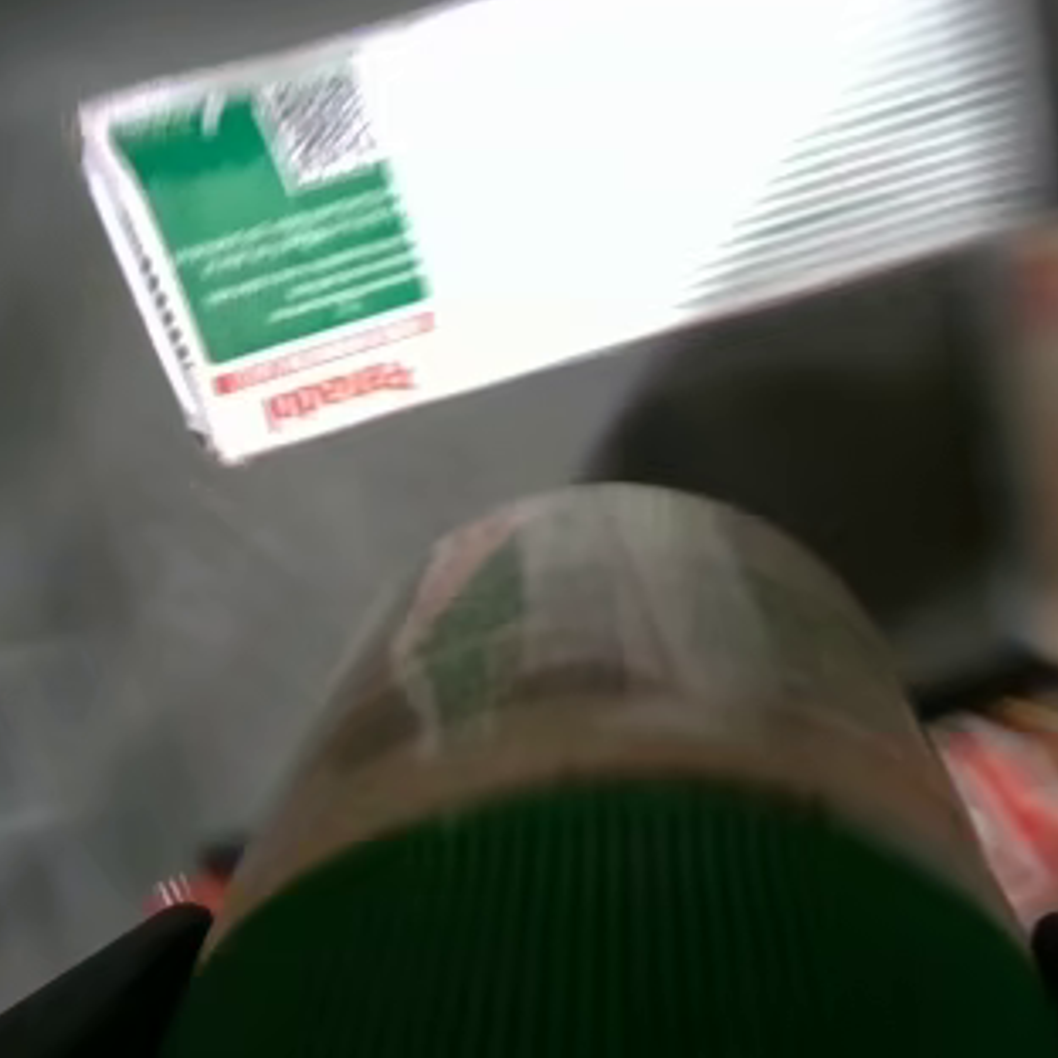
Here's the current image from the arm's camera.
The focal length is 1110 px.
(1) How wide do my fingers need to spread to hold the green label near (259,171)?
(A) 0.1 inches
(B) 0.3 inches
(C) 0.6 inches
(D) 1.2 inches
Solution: D
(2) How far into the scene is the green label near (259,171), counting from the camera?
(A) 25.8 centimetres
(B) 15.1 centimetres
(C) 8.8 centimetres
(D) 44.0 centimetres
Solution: B
